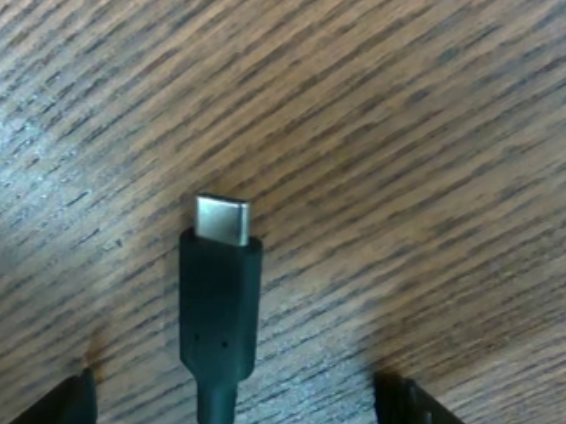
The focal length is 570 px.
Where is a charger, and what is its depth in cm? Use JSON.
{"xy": [220, 304], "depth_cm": 8.7}
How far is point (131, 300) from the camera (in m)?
0.093
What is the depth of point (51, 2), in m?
0.077
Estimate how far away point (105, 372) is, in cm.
9.8
